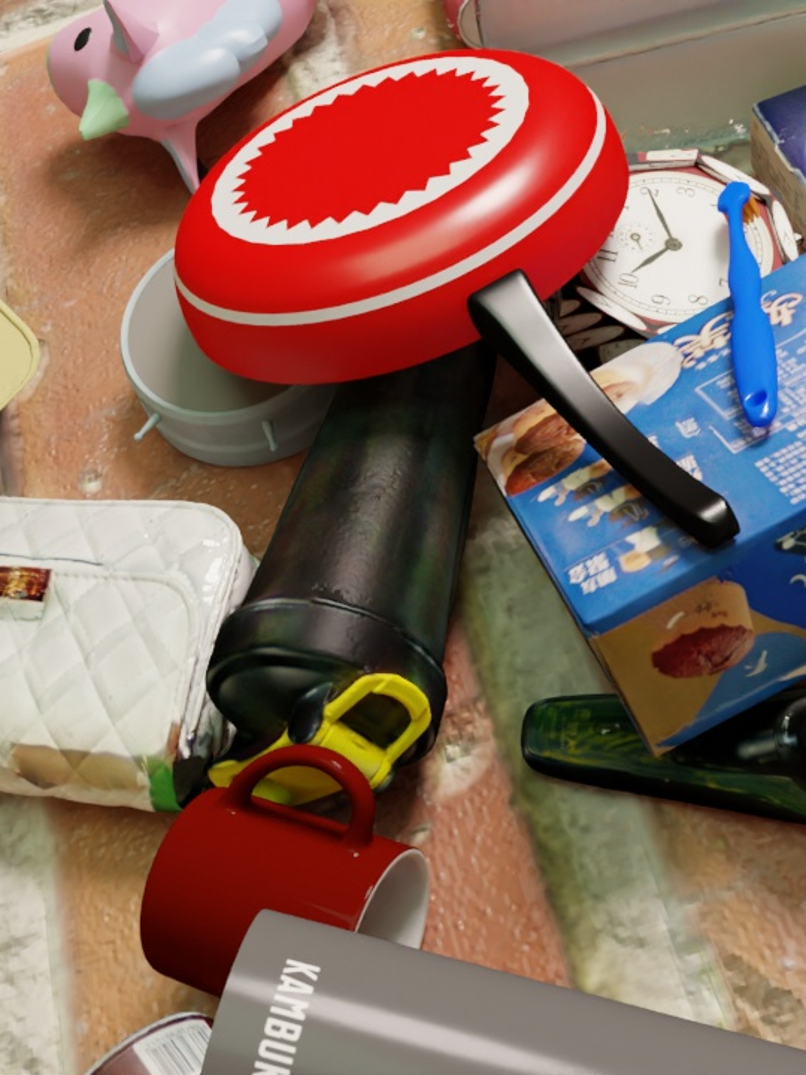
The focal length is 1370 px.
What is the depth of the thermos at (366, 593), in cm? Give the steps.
Edge pixels: (442, 357), (380, 788)
True span across the view: about 18.3 cm
Span in the image = sqrt((442 - 380)^2 + (788 - 357)^2) = 435 px
Depth = focal length * true span / span in the image = 1370 * 18.3 / 435 = 57.6 cm
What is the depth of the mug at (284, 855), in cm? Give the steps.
Edge pixels: (147, 875), (429, 873)
True span across the view: about 10.3 cm
Span in the image = sqrt((429 - 147)^2 + (875 - 873)^2) = 282 px
Depth = focal length * true span / span in the image = 1370 * 10.3 / 282 = 50.0 cm
